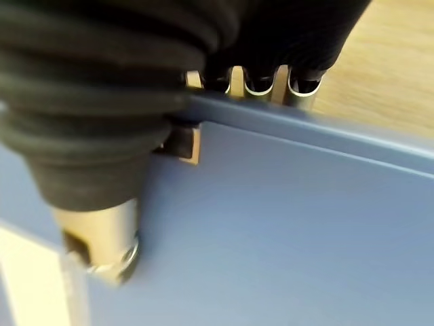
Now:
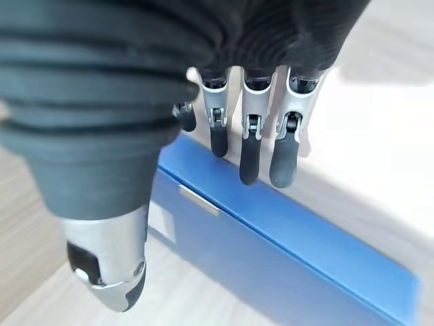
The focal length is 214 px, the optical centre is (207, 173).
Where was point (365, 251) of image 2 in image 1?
out of view
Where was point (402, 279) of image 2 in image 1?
out of view
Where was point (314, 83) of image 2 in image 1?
on the gripper
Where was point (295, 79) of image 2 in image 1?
on the gripper
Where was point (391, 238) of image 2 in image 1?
out of view
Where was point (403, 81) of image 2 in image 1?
out of view
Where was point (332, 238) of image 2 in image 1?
out of view
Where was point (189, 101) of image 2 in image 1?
on the gripper
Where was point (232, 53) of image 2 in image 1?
on the gripper
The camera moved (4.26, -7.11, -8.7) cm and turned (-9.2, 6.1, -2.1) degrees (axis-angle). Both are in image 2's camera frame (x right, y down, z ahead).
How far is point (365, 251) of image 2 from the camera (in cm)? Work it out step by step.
In image 1: out of view, so can't triangulate
Depth by eye ~ 17.2 cm
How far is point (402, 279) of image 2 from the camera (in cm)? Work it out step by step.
In image 1: out of view, so can't triangulate
Depth by eye ~ 16.2 cm
